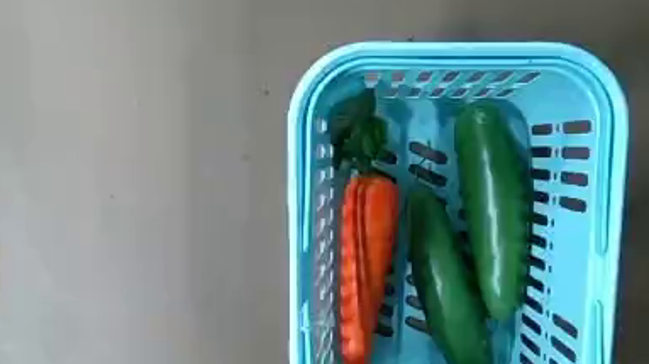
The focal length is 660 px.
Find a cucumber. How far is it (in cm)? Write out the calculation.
Pixel: (451, 305)
Edges: (419, 294), (470, 277)
Size in pixels = sqrt((470 - 419)**2 + (294 - 277)**2) = 54 px
True size ~ 4.1 cm
Distance from the camera = focal length * true size / size in pixels = 660 * 4.1 / 54 = 50.1 cm
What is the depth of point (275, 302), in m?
0.557
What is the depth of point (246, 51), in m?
0.518
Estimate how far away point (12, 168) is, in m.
0.539
